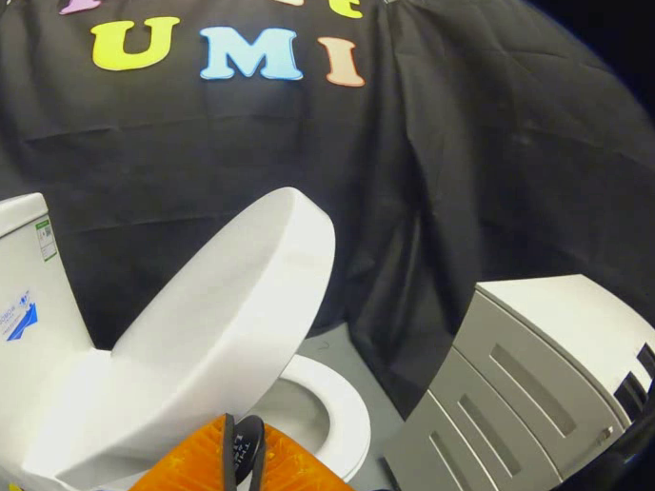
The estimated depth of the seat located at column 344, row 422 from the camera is 0.343 meters.
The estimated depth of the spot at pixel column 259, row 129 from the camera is 0.987 meters.
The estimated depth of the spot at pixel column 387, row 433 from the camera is 0.712 meters.
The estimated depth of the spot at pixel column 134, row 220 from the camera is 0.847 meters.
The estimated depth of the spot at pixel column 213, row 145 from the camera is 0.930 meters.
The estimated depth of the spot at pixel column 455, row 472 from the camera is 0.391 meters.
